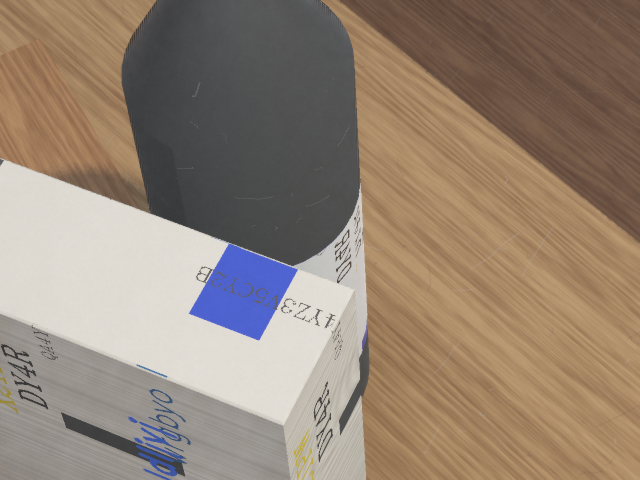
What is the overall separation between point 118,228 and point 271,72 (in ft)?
0.325

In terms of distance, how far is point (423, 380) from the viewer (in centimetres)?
89.4

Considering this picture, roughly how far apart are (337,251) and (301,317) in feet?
0.602

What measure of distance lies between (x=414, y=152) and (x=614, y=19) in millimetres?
937

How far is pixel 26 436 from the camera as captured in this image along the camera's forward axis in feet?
2.183

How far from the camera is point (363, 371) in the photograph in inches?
34.36

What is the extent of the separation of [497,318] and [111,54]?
262 millimetres

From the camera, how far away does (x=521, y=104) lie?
5.915 feet

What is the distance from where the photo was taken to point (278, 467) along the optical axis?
587 mm

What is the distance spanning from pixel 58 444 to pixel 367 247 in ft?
1.014

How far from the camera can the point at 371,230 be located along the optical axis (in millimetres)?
941

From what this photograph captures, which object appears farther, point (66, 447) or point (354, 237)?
point (354, 237)

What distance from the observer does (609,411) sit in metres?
0.880

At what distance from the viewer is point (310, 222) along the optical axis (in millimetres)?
728

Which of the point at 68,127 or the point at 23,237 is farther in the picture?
the point at 68,127

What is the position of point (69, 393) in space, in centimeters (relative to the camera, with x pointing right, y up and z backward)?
(-8.2, -5.0, -61.4)

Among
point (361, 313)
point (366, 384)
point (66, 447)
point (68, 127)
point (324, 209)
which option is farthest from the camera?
point (68, 127)

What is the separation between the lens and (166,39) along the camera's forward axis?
26.36 inches

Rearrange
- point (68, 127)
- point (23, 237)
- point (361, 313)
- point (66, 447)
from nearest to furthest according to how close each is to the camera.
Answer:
point (23, 237) < point (66, 447) < point (361, 313) < point (68, 127)

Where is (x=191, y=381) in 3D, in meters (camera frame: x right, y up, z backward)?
(-0.039, -0.043, -0.569)

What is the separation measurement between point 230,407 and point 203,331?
2.7 cm

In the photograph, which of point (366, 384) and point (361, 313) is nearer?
point (361, 313)

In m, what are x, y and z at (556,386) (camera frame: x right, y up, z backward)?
(0.112, -0.070, -0.888)
